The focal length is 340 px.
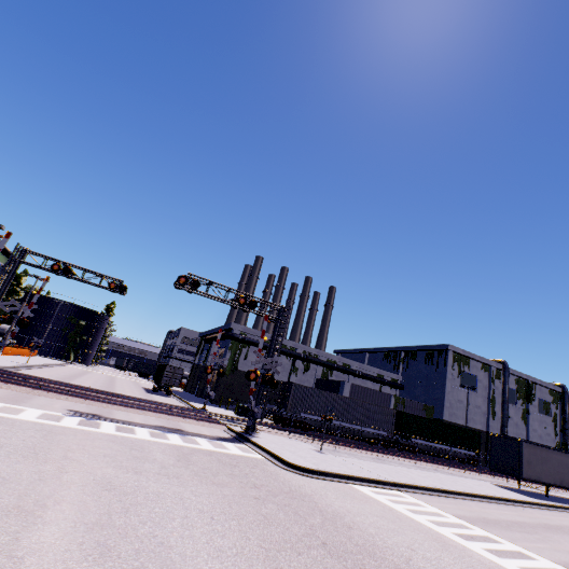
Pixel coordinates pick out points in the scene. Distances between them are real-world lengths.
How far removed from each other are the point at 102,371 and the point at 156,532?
3086 inches

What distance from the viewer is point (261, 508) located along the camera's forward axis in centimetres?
893

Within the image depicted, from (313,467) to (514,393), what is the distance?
186 feet

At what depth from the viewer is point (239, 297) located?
2399cm

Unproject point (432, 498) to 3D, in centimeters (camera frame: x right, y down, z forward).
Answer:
(694, 1002, 1565)

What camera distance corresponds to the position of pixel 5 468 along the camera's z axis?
7.89 meters

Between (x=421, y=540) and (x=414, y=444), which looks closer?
(x=421, y=540)

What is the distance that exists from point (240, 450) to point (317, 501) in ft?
22.4

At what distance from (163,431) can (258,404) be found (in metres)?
7.76

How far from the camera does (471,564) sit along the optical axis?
8.16 m

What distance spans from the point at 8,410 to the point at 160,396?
28550 mm

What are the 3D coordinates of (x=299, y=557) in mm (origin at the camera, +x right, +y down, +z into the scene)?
(303, 5194, 6533)

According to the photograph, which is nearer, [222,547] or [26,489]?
[222,547]

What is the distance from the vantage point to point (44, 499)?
6.73 metres

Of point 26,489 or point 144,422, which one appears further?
point 144,422

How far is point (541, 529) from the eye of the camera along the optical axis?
14.1m

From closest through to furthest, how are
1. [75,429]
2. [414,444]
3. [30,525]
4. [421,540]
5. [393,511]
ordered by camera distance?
1. [30,525]
2. [421,540]
3. [393,511]
4. [75,429]
5. [414,444]

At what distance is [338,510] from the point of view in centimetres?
1031

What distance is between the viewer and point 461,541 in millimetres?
9877

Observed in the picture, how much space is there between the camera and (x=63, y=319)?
79.4 m

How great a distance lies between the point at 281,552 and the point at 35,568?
3.99 meters

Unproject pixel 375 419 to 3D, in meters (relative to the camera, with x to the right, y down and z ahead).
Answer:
(9.31, 13.80, 34.27)

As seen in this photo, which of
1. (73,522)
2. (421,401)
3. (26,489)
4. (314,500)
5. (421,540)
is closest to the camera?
(73,522)
